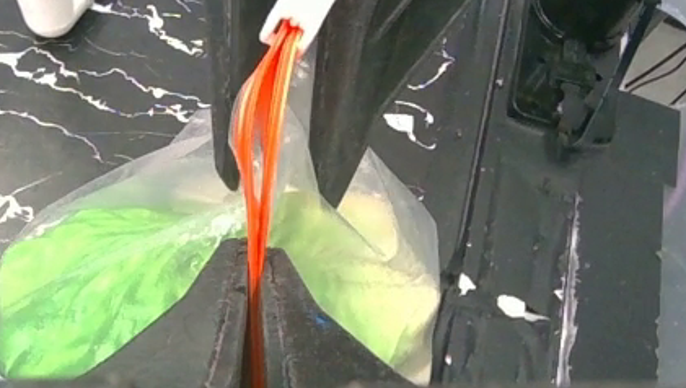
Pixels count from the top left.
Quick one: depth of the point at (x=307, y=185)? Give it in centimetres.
16.8 cm
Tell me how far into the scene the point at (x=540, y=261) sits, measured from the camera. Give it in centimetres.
43.7 cm
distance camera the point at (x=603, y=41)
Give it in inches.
19.7 in
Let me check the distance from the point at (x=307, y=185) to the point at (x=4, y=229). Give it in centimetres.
27.5 cm
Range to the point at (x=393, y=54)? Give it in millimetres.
177 mm
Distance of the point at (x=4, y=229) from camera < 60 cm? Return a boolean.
true
